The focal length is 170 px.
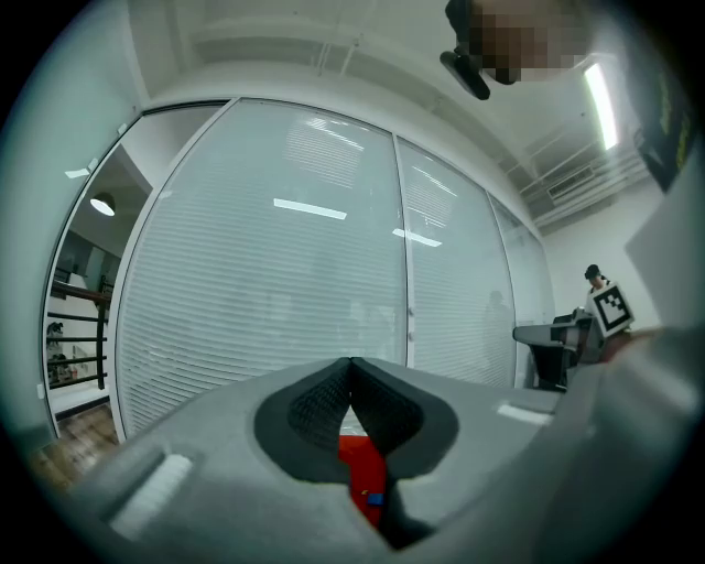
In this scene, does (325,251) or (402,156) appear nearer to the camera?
(325,251)

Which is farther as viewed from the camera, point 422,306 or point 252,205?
point 422,306

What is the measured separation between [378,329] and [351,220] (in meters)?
0.429

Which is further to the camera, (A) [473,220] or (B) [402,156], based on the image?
(A) [473,220]

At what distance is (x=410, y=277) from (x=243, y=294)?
1.999ft

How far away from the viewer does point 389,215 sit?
0.708m

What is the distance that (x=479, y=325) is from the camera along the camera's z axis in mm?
764

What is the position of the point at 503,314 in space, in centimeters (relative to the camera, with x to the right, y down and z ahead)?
(102.8, 24.7, 88.0)

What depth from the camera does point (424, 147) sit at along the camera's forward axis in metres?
0.958

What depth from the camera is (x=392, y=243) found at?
0.678 meters

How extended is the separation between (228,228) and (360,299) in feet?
1.701

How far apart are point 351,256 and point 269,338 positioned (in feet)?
1.282

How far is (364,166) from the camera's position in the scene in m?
0.733

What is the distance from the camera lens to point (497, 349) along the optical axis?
79.0 cm

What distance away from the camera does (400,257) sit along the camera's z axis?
675 millimetres

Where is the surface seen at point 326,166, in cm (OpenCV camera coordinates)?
(-11.7, -50.2, 65.8)

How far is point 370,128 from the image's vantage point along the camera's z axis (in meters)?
0.847
